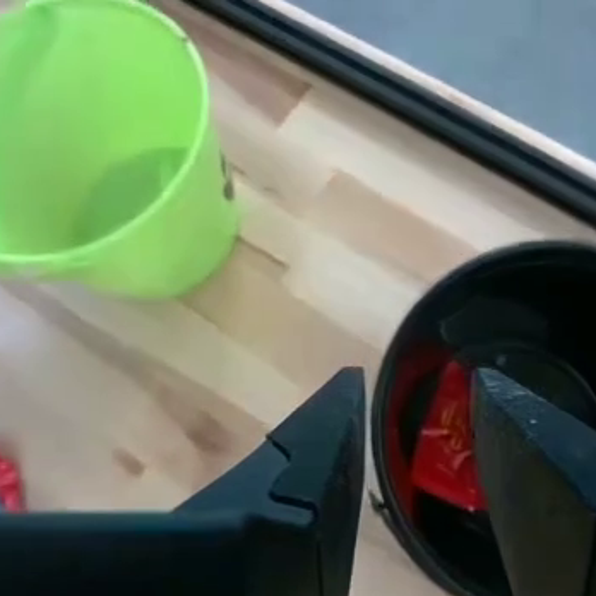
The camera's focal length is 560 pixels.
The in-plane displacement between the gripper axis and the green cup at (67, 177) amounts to two hundred eleven millimetres left and eight millimetres up.
